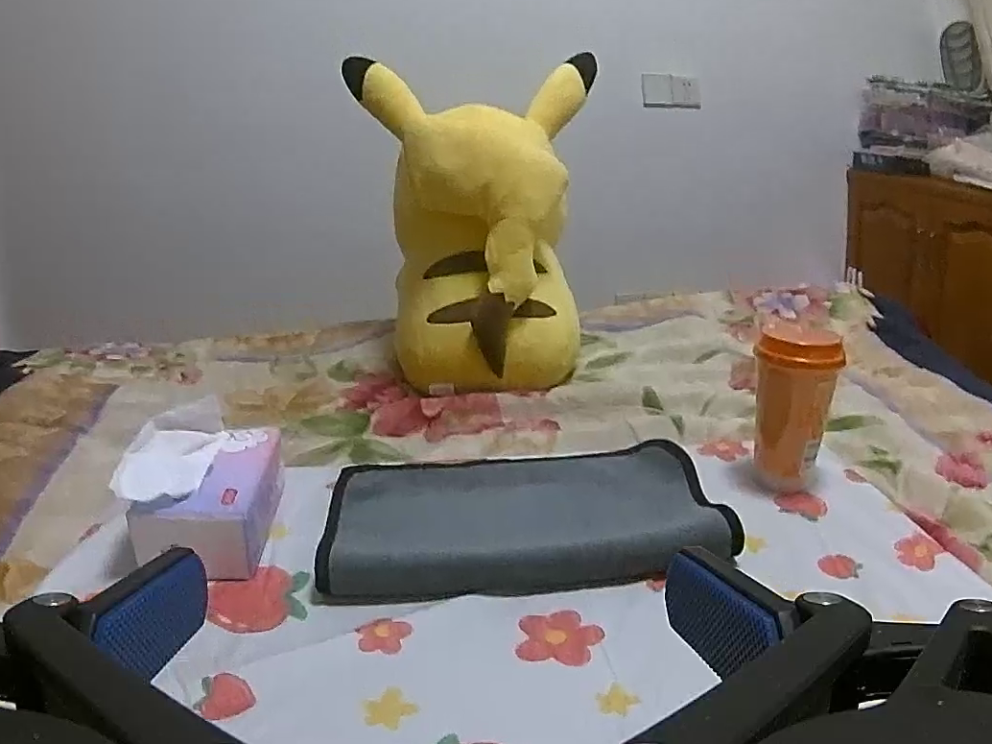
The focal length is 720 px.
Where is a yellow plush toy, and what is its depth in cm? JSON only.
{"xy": [480, 194], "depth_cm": 81.1}
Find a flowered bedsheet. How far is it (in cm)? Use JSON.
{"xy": [15, 493], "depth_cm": 62.2}
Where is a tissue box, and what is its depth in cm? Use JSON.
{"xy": [224, 519], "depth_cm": 48.0}
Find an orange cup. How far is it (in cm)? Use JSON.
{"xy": [799, 363], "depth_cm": 53.7}
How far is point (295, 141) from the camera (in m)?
1.768
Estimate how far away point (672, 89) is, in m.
1.786
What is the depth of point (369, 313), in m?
1.937
